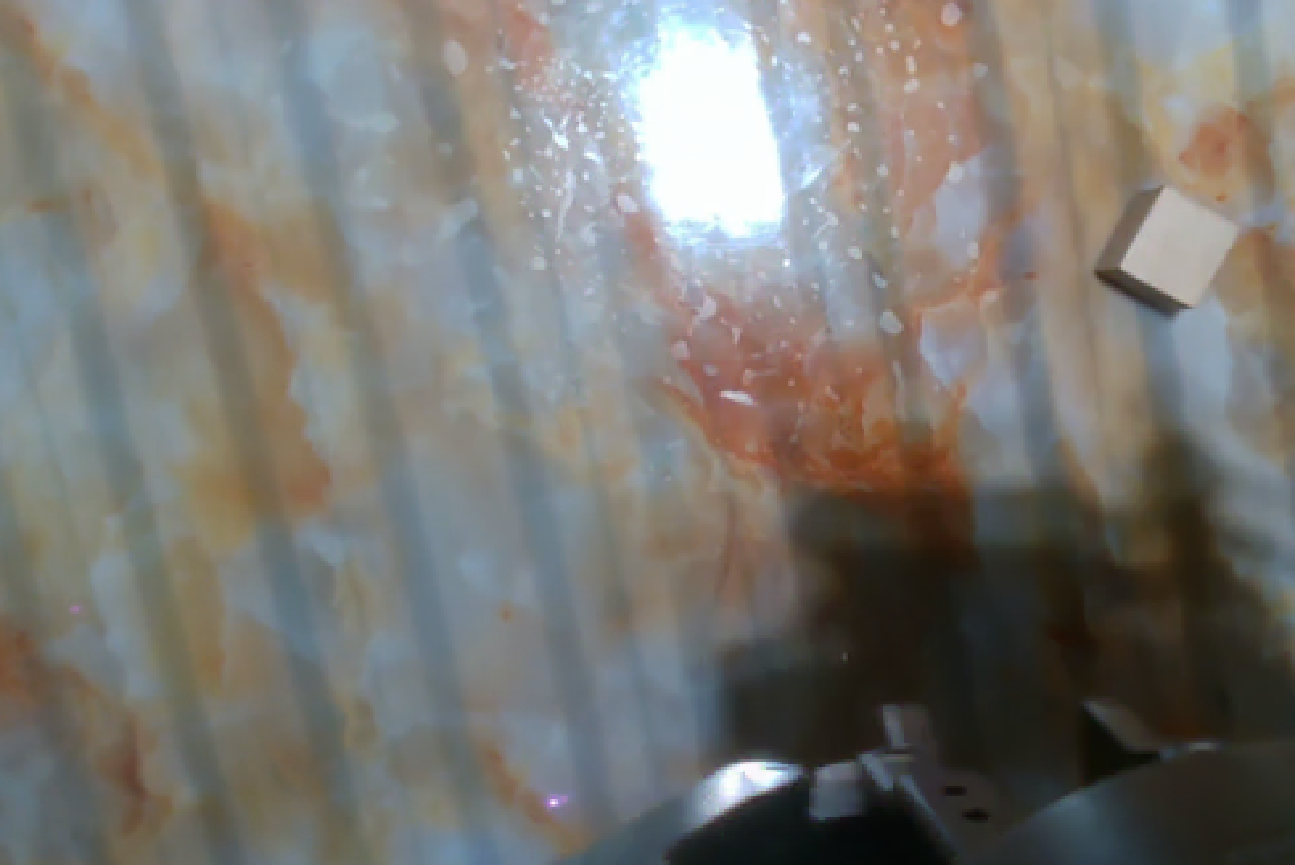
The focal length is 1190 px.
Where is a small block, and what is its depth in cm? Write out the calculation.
Position in the image: (1172, 239)
Edge pixels: (1140, 296), (1193, 201)
Size in the image = √((1193 - 1140)² + (296 - 201)²) = 109 px
Actual size ≈ 3.4 cm
Distance = focal length × actual size / size in the image = 1190 × 3.4 / 109 = 37.1 cm
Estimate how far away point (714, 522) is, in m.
0.426
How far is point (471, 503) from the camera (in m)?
0.421
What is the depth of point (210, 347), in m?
0.410
